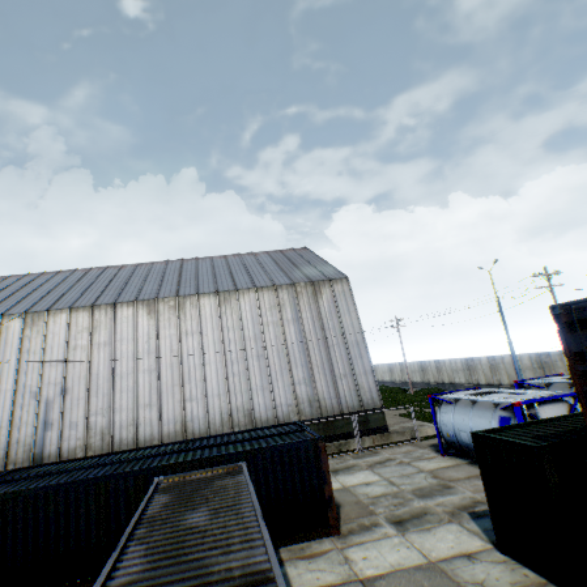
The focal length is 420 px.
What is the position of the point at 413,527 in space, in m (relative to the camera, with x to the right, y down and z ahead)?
(3.82, 7.47, 14.52)

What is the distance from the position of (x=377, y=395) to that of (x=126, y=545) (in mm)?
23339

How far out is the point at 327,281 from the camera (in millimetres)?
32279

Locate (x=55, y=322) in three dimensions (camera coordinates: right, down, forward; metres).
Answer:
(-16.23, 1.93, 28.09)

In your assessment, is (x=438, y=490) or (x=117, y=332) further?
(x=117, y=332)

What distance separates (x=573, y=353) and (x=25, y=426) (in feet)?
92.6

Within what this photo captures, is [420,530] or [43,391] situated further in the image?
[43,391]

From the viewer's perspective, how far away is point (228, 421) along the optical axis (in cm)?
2728

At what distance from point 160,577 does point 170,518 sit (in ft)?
8.59

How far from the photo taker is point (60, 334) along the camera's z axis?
2783 cm

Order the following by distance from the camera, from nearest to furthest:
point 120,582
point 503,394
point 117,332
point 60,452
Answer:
point 120,582, point 503,394, point 60,452, point 117,332

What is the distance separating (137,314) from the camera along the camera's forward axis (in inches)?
1147

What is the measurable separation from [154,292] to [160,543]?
2540 cm

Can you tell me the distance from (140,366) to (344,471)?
1435cm

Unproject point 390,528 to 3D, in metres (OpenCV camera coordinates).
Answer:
(3.10, 7.60, 14.66)

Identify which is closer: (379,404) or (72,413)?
(72,413)

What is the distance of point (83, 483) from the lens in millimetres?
13635

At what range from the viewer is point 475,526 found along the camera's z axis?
14022 mm

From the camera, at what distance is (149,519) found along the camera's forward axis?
9.01 m

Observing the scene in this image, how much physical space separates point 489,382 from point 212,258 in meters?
31.4

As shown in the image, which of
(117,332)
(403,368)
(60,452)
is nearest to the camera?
(60,452)

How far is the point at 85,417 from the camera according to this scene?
85.7 ft

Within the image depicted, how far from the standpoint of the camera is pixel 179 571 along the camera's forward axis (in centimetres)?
649
